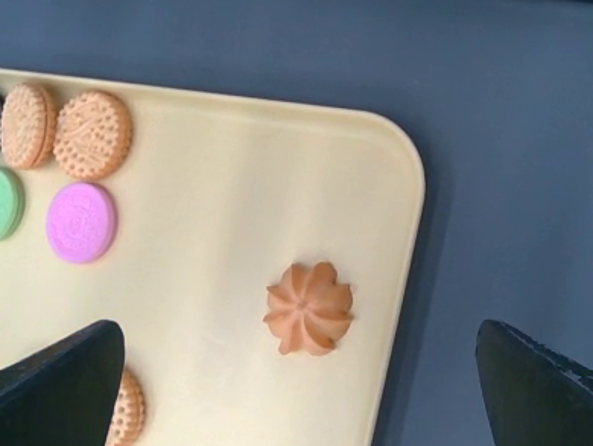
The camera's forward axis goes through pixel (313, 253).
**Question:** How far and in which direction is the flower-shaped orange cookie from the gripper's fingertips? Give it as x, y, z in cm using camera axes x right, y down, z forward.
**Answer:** (0.3, 0.4, 11.8)

